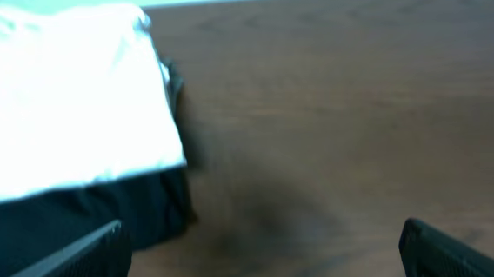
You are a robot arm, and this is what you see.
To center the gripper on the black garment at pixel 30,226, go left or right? left
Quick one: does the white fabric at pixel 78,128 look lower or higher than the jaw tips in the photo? higher
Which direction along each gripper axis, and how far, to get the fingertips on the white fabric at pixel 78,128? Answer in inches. left 6, down 1, forward 5
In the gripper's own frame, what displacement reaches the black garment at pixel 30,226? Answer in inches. left 7, down 3, forward 3
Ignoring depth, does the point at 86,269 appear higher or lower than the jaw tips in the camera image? lower
